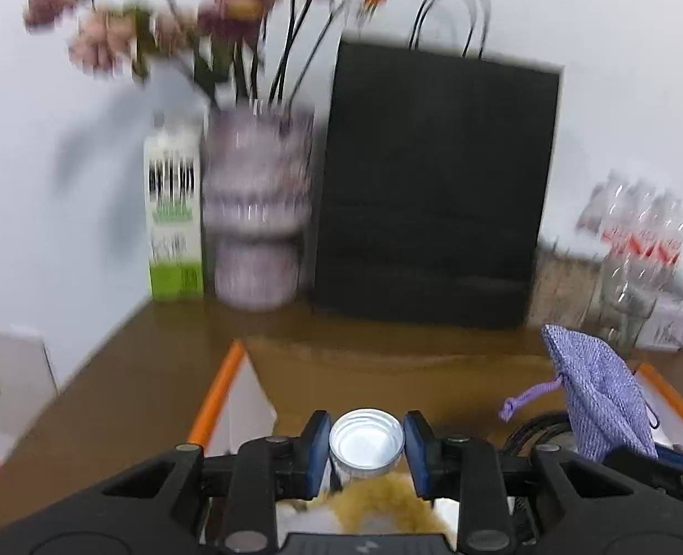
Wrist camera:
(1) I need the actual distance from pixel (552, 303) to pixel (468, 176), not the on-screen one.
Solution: It's about 199 mm.
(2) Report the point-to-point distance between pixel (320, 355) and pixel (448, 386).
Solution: roughly 96 mm
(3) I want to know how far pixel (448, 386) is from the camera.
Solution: About 286 mm from the camera.
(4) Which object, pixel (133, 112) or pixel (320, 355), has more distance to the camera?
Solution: That would be pixel (133, 112).
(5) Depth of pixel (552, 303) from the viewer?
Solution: 478 mm, roughly.
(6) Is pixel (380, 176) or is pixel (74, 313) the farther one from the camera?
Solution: Pixel (74, 313).
